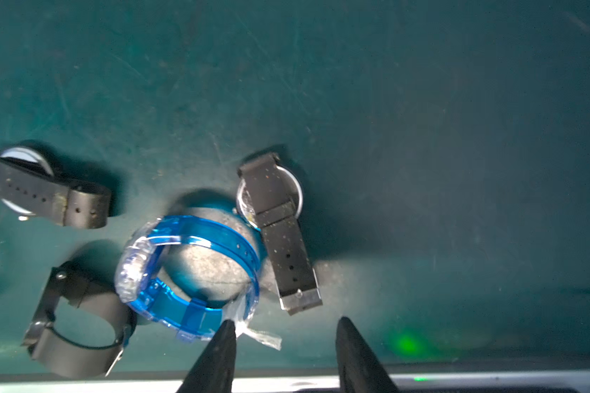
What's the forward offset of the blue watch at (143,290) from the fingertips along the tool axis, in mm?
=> 36
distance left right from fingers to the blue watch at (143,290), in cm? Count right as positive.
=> -8
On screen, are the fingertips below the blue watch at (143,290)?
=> yes
